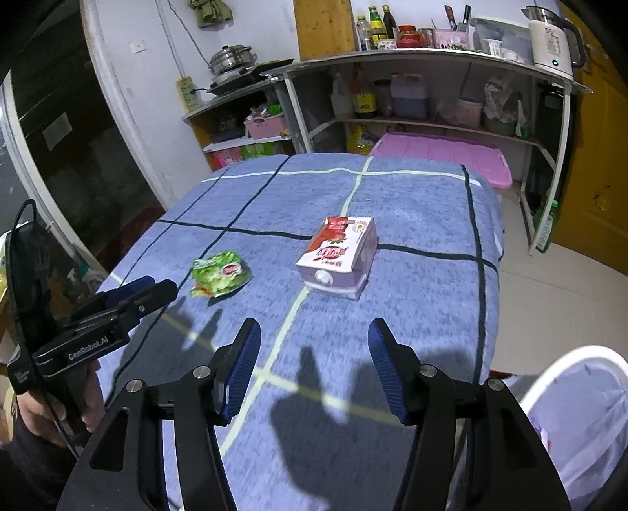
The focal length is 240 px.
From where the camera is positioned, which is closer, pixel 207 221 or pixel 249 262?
pixel 249 262

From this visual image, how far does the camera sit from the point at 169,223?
415mm

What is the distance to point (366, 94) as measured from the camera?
34.24 inches

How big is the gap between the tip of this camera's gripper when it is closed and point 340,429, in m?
0.077

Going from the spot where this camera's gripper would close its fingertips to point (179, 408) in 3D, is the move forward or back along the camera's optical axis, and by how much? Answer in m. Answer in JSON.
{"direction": "back", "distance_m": 0.074}

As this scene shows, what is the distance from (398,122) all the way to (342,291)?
3.304 ft

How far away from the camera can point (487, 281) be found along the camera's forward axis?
177 millimetres

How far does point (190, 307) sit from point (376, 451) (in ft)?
0.768

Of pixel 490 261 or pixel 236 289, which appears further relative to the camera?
pixel 236 289

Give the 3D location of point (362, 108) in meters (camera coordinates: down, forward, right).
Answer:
(-0.718, 0.932, 0.233)

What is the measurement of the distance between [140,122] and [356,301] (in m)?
1.391

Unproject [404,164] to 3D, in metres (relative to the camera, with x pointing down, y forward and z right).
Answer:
(-0.154, 0.333, 0.142)

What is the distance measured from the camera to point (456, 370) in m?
0.137

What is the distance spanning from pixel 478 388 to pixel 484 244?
197 millimetres

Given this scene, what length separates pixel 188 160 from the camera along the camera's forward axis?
1.183 meters

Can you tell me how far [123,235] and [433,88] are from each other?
8.995 ft

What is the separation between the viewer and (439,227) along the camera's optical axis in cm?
23.2

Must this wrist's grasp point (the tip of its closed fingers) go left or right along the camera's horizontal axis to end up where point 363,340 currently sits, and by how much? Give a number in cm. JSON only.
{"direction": "right", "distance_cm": 3.8}

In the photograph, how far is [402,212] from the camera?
0.261 meters

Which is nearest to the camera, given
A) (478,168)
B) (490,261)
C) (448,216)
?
(490,261)

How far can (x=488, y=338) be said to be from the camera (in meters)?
0.146

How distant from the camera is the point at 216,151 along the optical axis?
1.237 m

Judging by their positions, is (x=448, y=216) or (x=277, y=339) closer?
(x=277, y=339)

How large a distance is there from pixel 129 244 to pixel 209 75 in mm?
1535

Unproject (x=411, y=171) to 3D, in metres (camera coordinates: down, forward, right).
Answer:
(-0.137, 0.315, 0.146)

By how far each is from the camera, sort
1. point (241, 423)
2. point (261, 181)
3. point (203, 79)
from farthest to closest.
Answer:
point (203, 79)
point (261, 181)
point (241, 423)

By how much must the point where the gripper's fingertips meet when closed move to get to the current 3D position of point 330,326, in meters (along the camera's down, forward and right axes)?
(0.014, 0.062, 0.014)
